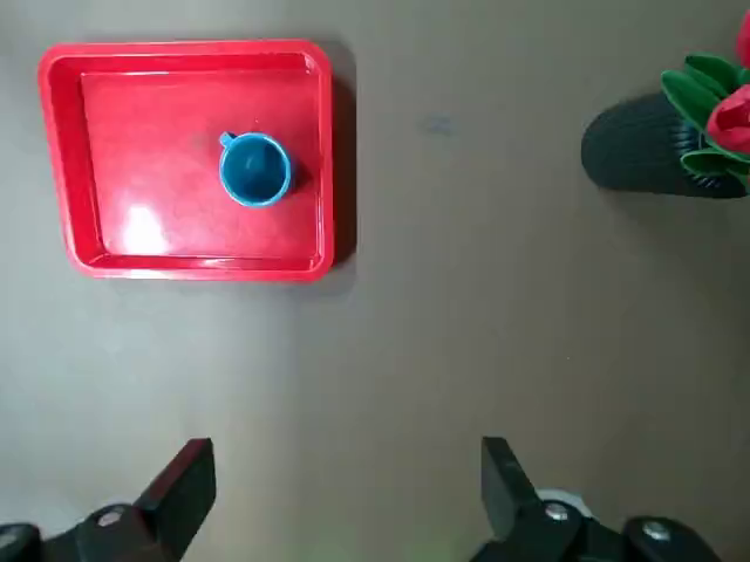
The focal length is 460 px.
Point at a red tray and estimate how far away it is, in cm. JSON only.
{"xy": [138, 111], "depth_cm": 53.3}
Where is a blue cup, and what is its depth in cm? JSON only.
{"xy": [253, 164], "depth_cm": 52.3}
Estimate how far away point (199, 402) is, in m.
0.618
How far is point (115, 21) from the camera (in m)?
0.512
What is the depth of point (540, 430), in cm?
59.2
